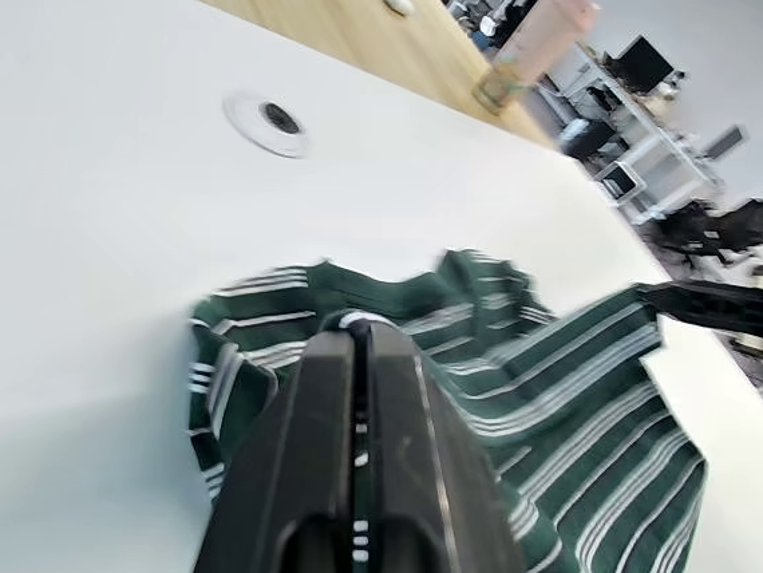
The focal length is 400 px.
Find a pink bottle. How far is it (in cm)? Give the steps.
Position in the image: (526, 44)
Edge pixels: (515, 32), (550, 66)
Size in pixels = sqrt((550 - 515)**2 + (66 - 32)**2) = 49 px
Actual size ~ 7.2 cm
Depth = focal length * actual size / size in pixels = 400 * 7.2 / 49 = 58.8 cm
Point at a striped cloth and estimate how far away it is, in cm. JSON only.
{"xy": [554, 399], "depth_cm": 25.1}
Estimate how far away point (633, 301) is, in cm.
26.2
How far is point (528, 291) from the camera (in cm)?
32.5
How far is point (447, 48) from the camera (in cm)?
68.7
